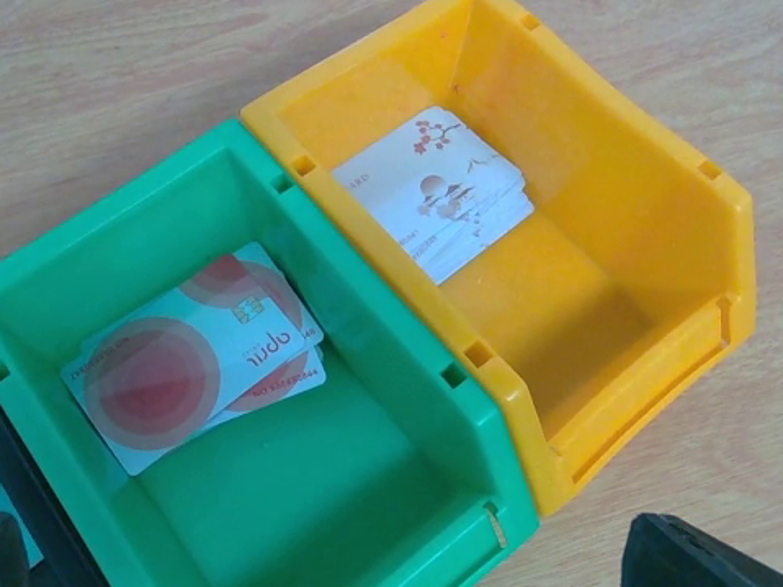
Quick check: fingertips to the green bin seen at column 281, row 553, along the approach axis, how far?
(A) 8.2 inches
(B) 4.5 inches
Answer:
B
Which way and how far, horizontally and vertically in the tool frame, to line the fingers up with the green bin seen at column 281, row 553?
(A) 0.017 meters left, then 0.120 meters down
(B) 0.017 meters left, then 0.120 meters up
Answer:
A
